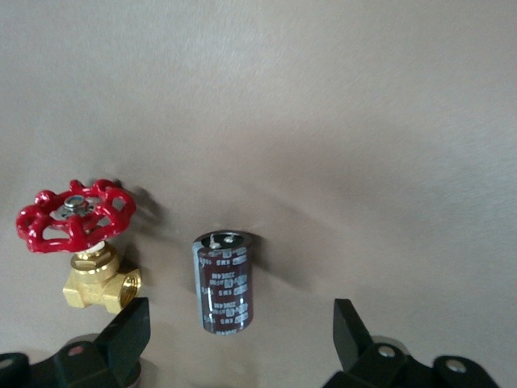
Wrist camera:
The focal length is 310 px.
Determine the length of the capacitor at pixel <224, 280>. No need to be exact.
Answer: About 0.05 m.
How far does the camera sit from the valve at pixel <81, 246>? No need to be exact.
Answer: About 0.14 m.
How wide does the hand have to open to take the capacitor at pixel <224, 280>? No need to be exact.
Answer: About 0.03 m.
depth of the capacitor at pixel <224, 280>
No need to be exact.
Answer: About 0.15 m.
